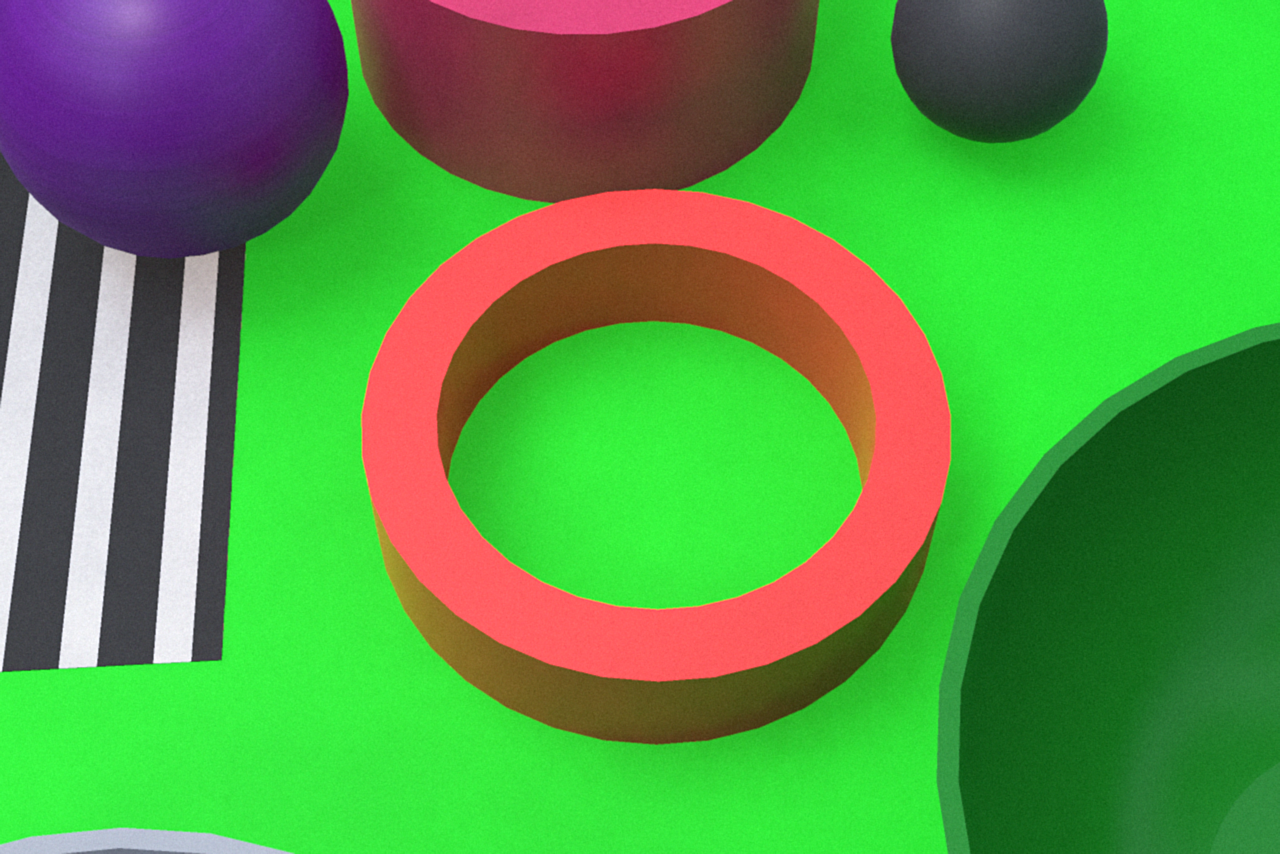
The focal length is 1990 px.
### How far back from the lens is pixel (639, 245) in mm?
366 mm

### Is pixel (323, 627) set back farther from the camera than pixel (357, 71)? Write 1 for yes and 0 for no.
0

### Give the depth of pixel (1033, 62) relative to the camera. Give it in mm.
380 mm

### What is the distance between the camera and pixel (542, 32) in mm?
362 mm

### how far away is pixel (123, 695) from the camera in this shot
Give it in mm.
341 mm

### How far does pixel (123, 695) sit from pixel (920, 386) in mm?
147 mm

### How far apart, point to point, are pixel (542, 32) and pixel (323, 627) in mm?
114 mm

